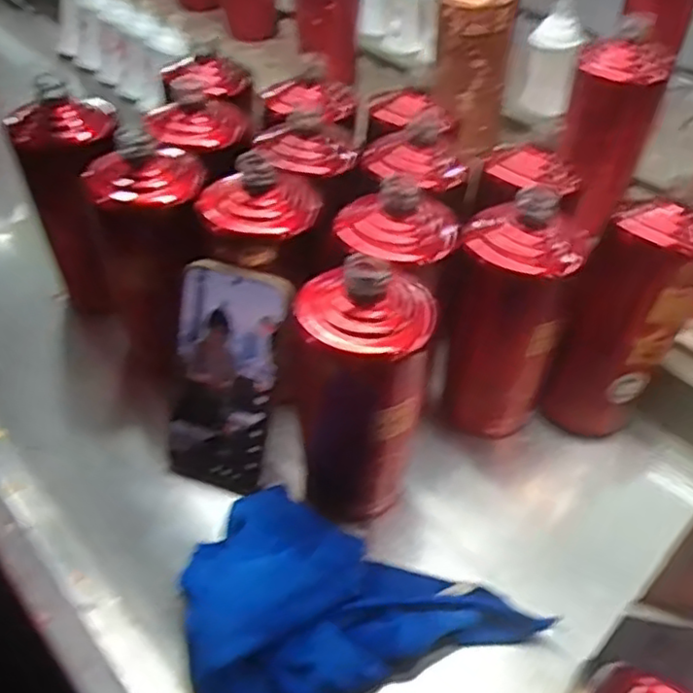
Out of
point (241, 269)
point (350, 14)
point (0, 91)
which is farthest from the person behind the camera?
point (0, 91)

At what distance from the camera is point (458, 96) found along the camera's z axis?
0.707m

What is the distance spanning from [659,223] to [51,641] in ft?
1.539

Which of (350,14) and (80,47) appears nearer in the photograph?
(350,14)

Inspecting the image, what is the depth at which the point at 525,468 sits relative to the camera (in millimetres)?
524

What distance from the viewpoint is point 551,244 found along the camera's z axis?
44.1cm

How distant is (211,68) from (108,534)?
1.273 ft

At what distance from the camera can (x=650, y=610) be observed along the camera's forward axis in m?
0.338

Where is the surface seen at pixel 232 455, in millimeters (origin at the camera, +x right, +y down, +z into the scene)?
(-80, 77, 482)

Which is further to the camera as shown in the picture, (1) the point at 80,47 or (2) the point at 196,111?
(1) the point at 80,47

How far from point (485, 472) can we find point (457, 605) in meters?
0.123

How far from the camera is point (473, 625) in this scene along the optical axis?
41.5 centimetres

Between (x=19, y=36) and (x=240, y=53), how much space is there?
0.352 m

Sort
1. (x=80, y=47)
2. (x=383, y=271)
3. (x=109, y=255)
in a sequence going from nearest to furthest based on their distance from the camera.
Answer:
(x=383, y=271), (x=109, y=255), (x=80, y=47)

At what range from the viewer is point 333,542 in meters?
0.444

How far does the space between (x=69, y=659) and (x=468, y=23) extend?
0.625m

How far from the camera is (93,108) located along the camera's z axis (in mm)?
530

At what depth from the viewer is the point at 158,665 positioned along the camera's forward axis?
15.84 inches

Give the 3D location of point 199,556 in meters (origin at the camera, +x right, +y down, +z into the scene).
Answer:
(-0.091, 0.130, 0.423)

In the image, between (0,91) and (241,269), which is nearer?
(241,269)

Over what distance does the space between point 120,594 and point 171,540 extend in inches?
1.81

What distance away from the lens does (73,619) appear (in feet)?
1.362

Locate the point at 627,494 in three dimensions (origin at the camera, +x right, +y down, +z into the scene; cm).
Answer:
(21.2, 11.2, 50.4)
